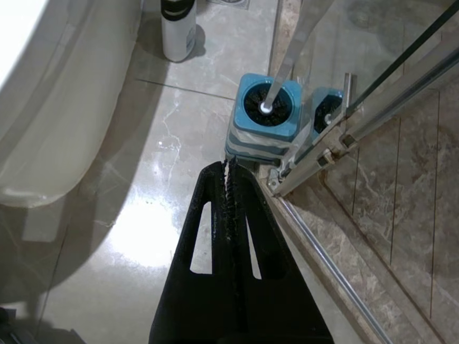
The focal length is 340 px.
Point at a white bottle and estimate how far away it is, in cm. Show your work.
Pixel: (178, 28)
Edge pixels: (161, 31), (196, 31)
Apparent size = 196 − 161 = 35 px
Physical size ≈ 7.2 cm
Depth = focal length × physical size ÷ apparent size = 340 × 7.2 ÷ 35 = 69.9 cm
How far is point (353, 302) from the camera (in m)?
0.602
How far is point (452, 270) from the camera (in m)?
0.649
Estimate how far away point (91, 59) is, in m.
0.543
